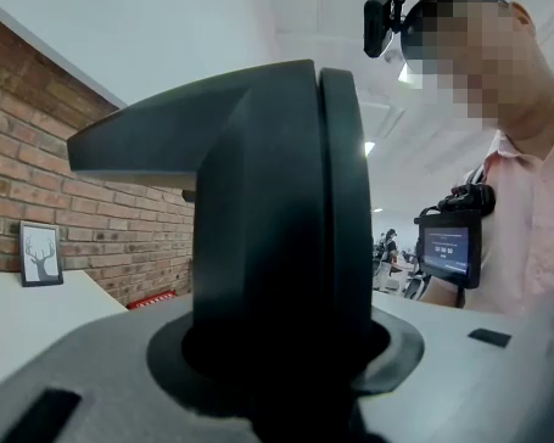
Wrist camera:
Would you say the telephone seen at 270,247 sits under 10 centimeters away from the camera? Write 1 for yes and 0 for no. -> 1
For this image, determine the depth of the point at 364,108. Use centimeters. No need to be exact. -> 199 centimeters.
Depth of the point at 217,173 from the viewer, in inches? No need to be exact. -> 3 inches.
